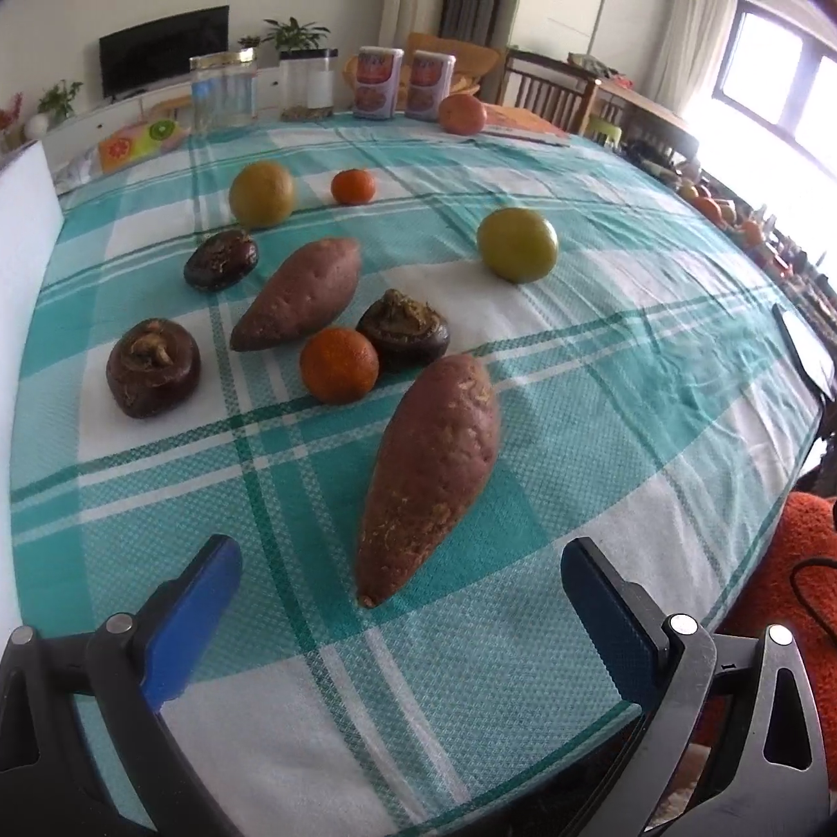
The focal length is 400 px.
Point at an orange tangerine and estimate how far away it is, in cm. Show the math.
Pixel: (339, 364)
Edge pixels: (304, 385), (373, 346)
Apparent size = √((373 − 304)² + (385 − 346)²) = 79 px
True size ≈ 3.2 cm
Distance = focal length × true size / apparent size = 400 × 3.2 / 79 = 16.2 cm
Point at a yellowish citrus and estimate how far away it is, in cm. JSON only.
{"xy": [262, 194], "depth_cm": 21.8}
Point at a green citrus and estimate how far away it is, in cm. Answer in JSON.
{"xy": [518, 243], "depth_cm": 21.2}
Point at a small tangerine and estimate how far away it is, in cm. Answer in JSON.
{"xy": [354, 187], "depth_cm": 26.2}
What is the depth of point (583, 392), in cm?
19.0
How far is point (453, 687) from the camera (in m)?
0.113
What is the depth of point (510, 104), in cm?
175.7
